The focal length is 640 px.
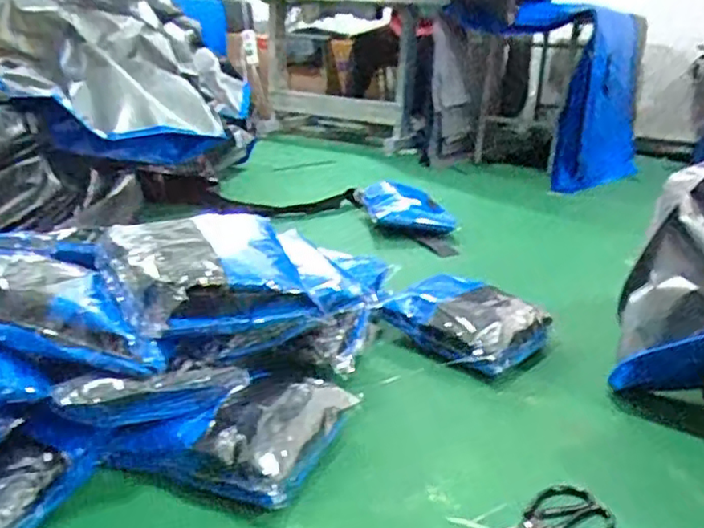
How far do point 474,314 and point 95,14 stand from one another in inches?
51.63

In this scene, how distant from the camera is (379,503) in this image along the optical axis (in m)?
0.859

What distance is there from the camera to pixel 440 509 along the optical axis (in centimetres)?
86.1

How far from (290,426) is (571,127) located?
2308 mm

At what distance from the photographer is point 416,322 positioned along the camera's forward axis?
126.3cm

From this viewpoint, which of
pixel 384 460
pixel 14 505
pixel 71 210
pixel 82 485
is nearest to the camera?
pixel 14 505

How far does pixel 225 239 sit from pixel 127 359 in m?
0.312

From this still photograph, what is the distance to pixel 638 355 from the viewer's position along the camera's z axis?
1.066 m

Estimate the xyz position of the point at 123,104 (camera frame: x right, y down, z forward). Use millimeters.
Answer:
(-623, -434, 1753)

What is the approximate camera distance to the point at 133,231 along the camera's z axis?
0.952m

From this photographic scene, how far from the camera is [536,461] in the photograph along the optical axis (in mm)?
992

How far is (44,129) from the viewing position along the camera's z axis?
4.826 ft

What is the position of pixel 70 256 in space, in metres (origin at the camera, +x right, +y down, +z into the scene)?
(-0.470, -0.013, 1.075)

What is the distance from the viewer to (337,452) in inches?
36.24

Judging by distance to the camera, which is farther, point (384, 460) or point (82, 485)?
point (384, 460)

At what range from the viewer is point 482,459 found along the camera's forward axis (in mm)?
972

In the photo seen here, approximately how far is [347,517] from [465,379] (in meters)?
0.416

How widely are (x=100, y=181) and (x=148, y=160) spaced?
0.227 m

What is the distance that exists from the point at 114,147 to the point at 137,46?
0.359 metres

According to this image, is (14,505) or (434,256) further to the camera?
(434,256)

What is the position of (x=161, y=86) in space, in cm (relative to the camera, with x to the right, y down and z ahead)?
(-55.1, -51.6, 186.5)

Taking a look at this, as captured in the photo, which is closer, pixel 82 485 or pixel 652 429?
pixel 82 485

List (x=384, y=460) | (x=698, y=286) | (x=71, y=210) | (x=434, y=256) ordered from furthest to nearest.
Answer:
1. (x=434, y=256)
2. (x=71, y=210)
3. (x=698, y=286)
4. (x=384, y=460)
